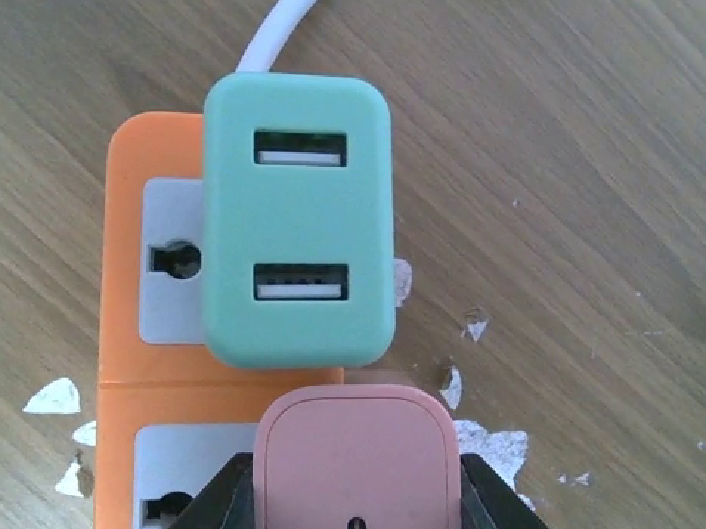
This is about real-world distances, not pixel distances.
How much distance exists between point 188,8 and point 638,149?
13.4 centimetres

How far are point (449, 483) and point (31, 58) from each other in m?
0.142

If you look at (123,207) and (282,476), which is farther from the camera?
(123,207)

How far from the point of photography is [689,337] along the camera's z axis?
16.8cm

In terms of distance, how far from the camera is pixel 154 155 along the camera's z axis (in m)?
0.110

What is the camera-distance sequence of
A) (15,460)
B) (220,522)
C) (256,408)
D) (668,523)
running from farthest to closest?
(668,523) → (15,460) → (256,408) → (220,522)

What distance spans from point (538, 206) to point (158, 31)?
0.113m

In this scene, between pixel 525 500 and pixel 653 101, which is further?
pixel 653 101

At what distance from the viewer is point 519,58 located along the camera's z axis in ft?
0.556

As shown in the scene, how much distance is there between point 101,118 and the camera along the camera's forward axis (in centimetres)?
14.8

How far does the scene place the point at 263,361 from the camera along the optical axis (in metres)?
0.082

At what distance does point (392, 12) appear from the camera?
6.48 inches

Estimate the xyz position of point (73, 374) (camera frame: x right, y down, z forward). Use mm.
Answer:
(-68, 27, 139)

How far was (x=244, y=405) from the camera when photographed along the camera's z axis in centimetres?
10.6

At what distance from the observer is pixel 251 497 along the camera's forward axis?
0.083m

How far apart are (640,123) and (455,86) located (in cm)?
5.8

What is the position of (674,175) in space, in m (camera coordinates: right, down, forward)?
(0.096, -0.027, 0.173)

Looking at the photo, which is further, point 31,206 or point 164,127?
point 31,206

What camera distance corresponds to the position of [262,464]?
0.082 metres

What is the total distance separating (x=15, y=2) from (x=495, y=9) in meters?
0.129

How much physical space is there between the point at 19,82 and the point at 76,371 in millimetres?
74

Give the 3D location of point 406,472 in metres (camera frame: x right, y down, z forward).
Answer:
(0.008, 0.030, 0.082)

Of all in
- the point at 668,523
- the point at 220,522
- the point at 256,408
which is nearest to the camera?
the point at 220,522
